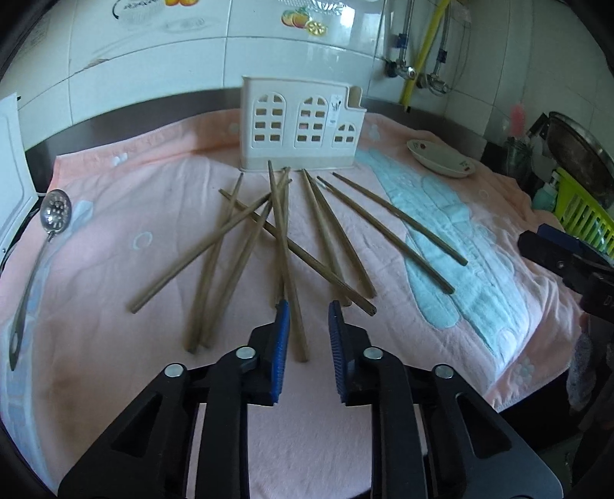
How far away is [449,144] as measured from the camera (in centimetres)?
59.2

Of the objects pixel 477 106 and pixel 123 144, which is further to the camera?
pixel 477 106

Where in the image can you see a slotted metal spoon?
(54, 213)

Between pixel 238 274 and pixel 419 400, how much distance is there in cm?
16.5

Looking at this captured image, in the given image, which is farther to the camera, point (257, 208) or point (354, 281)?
point (257, 208)

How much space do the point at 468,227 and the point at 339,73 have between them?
41.0cm

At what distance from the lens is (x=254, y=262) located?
0.205m

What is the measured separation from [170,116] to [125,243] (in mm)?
272

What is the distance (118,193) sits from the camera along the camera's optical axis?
0.253m

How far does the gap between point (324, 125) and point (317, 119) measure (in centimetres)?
1.7

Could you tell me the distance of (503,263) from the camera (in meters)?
0.258

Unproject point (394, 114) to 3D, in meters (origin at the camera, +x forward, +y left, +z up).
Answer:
(0.508, -0.217, 0.341)

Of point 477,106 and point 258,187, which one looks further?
point 477,106

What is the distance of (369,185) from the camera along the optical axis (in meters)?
0.348

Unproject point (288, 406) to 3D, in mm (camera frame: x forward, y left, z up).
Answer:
(122, 13, -98)

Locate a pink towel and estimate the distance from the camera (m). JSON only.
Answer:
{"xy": [154, 215], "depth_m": 0.232}

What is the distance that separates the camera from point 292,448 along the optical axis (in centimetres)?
10.1

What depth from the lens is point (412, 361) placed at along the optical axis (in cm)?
15.2

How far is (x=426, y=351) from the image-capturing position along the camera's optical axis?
159mm

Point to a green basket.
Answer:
[583,219]

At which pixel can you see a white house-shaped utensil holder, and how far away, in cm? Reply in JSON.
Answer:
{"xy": [299, 123], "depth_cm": 30.2}
